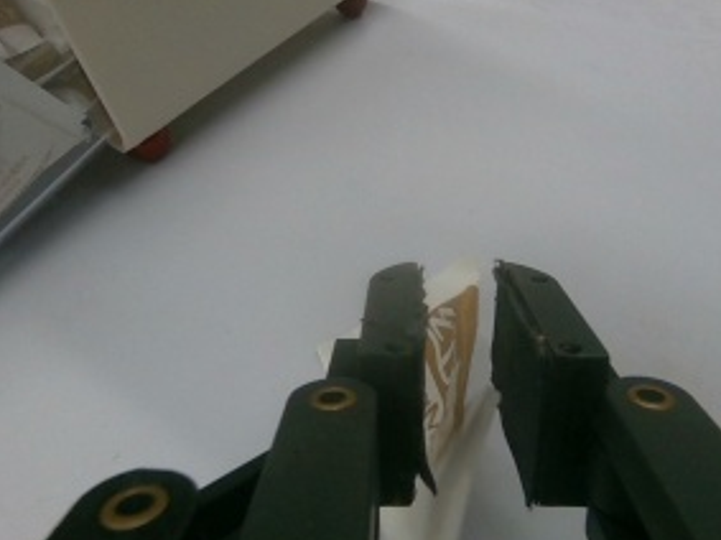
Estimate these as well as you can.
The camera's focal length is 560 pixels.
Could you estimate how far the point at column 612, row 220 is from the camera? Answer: 17.0 centimeters
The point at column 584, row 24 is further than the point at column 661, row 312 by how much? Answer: 9.4 centimeters
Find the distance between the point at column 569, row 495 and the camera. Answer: 7.5 centimeters
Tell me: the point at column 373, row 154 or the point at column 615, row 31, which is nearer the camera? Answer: the point at column 373, row 154
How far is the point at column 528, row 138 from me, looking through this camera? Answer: 19.8 centimeters
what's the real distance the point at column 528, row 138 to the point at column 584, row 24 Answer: 8.7 centimeters
